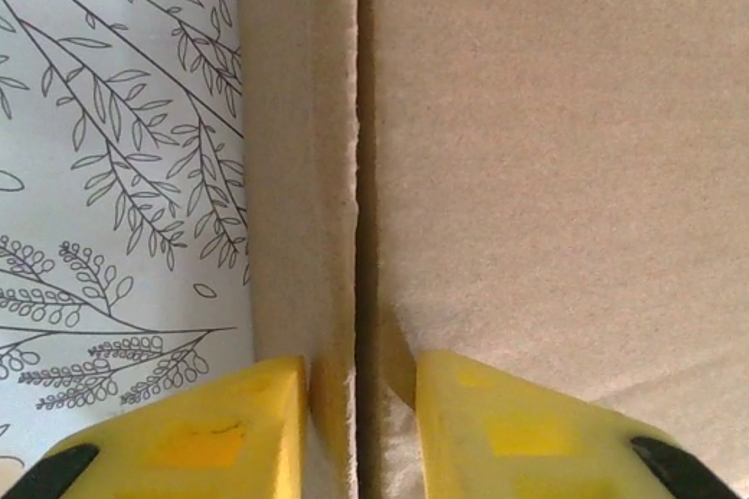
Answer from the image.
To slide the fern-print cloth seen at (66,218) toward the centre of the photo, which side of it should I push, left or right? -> left
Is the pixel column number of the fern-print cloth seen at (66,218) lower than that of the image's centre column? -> yes
